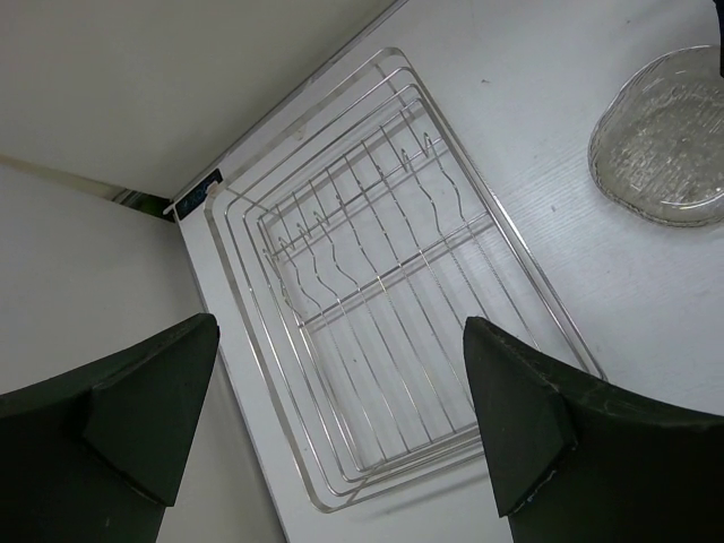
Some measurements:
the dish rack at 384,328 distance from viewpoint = 55.0 centimeters
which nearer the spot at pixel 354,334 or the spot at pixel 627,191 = the spot at pixel 627,191
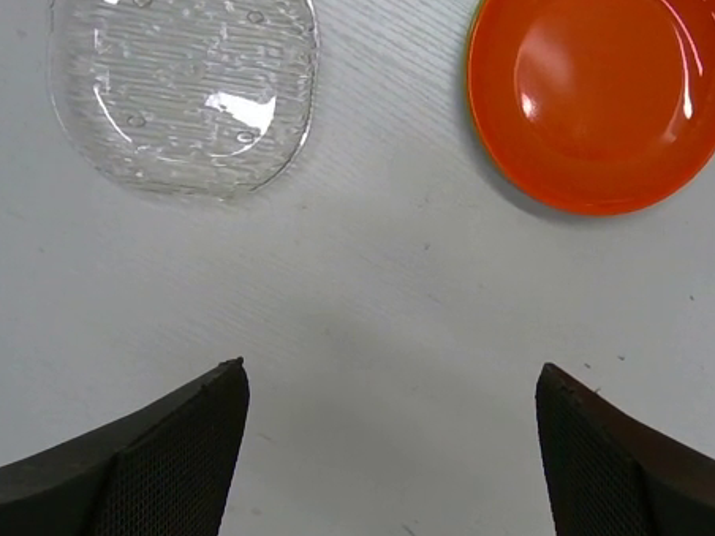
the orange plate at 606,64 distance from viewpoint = 34.4 centimeters
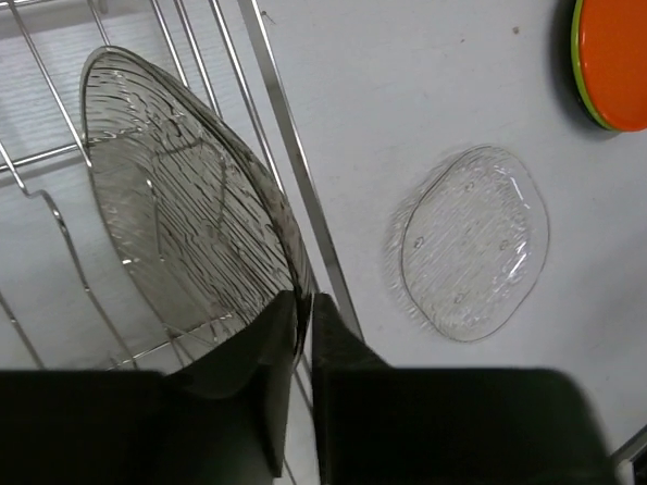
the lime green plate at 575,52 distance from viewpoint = 33.6 centimeters
